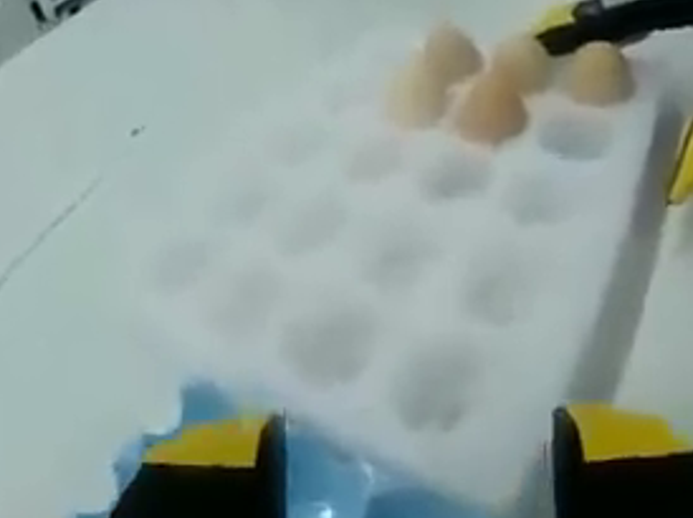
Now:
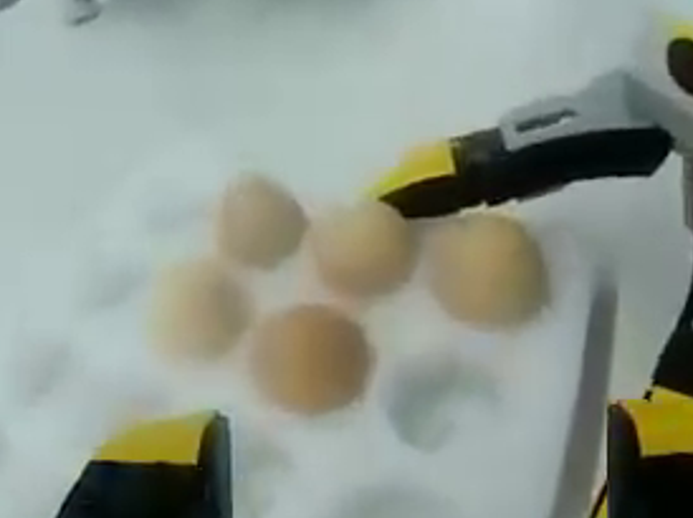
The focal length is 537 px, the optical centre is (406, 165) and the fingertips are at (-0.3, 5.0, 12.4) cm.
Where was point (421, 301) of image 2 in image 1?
[557, 97]
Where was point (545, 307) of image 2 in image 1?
[632, 99]
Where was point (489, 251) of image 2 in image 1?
[600, 62]
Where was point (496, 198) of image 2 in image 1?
[602, 38]
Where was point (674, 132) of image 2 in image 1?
out of view
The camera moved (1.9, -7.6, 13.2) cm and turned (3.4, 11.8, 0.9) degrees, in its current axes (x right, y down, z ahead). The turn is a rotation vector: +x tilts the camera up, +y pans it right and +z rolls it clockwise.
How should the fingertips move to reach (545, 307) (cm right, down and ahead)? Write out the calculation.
Same point in image 1: (632, 99)
Lens distortion: too large to triangulate
Depth by eye ≈ 19.2 cm
Right of the camera ≈ 5.2 cm
Down from the camera ≈ 5.3 cm
From the fingertips = (right, down, depth) − fingertips = (5.2, 5.3, 19.2) − (-0.3, 5.0, 12.4) = (5.5, 0.3, 6.8) cm
Would the fingertips close on that exact spot? no
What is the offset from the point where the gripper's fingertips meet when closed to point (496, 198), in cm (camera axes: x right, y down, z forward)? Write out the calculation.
Same point in image 1: (602, 38)
Lens distortion: too large to triangulate
Depth by eye ≈ 22.9 cm
Right of the camera = (x − centre x) × depth / focal length = (496 − 406) × 22.9 / 537 = 3.8 cm
Down from the camera = (y − centre y) × depth / focal length = (198 − 165) × 22.9 / 537 = 1.4 cm
From the fingertips = (right, down, depth) − fingertips = (3.8, 1.4, 22.9) − (-0.3, 5.0, 12.4) = (4.1, -3.6, 10.5) cm
Would the fingertips close on that exact spot? no
